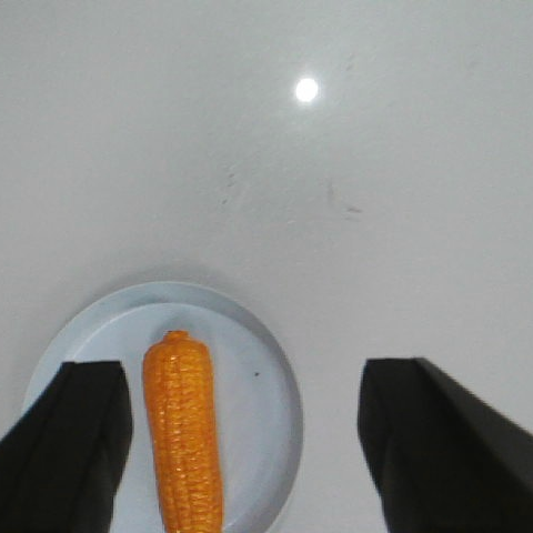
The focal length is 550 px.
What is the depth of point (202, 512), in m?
0.331
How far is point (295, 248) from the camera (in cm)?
38.8
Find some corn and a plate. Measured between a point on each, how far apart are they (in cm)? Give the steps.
Corn: at (179, 383), depth: about 33.4 cm
Plate: at (258, 399), depth: about 37.0 cm
Gap across the image: about 5.3 cm
Depth gap = 37.0 - 33.4 = 3.6 cm
Distance = sqrt(gap across the image^2 + depth gap^2) = sqrt(5.3^2 + 3.6^2) = 6.4 cm
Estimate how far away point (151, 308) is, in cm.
38.6
